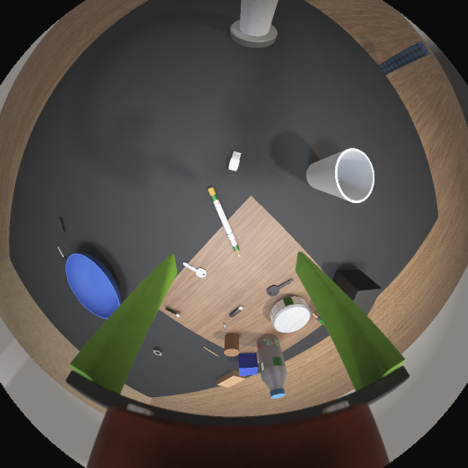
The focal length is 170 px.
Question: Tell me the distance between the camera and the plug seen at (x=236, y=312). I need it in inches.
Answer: 13.1

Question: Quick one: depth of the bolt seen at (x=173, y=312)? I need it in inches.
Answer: 13.1

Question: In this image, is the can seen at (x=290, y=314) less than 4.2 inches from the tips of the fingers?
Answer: no

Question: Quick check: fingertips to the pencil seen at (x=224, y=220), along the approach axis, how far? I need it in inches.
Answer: 6.5

